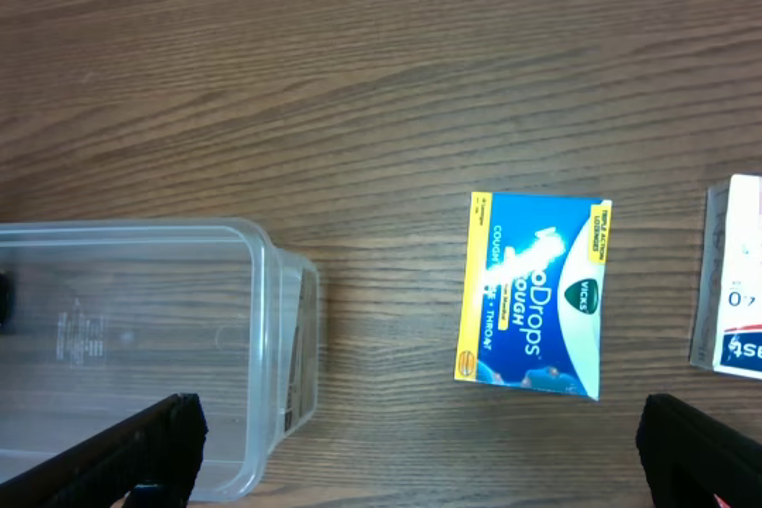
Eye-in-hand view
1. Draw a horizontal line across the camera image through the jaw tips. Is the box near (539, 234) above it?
yes
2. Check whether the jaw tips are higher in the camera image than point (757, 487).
yes
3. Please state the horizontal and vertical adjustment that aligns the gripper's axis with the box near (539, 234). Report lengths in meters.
0.071m right; 0.030m down
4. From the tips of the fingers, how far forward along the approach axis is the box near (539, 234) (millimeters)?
175mm
